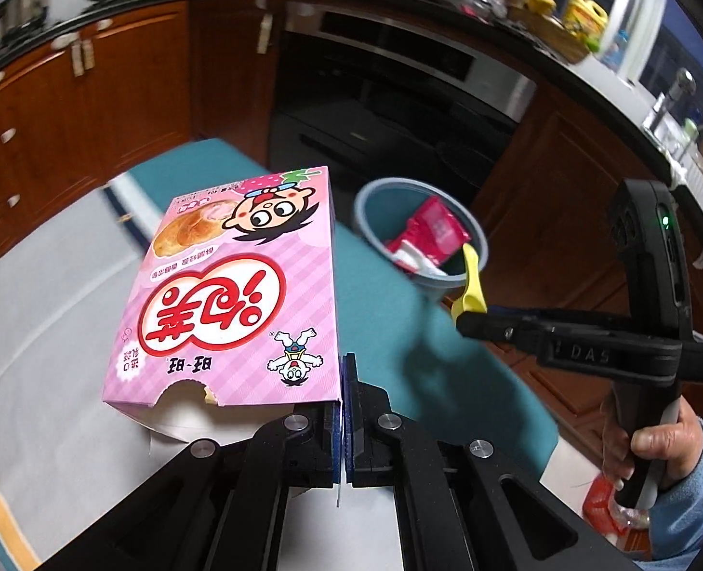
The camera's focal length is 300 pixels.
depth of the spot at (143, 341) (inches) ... 4.3
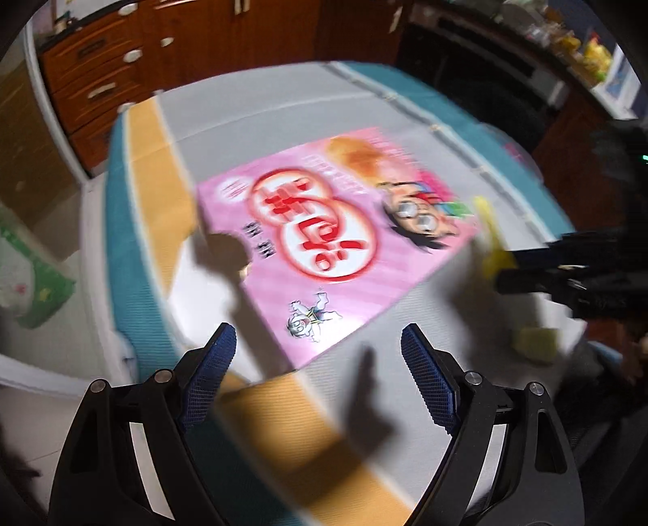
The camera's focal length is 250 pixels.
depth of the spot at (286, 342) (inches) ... 3.5
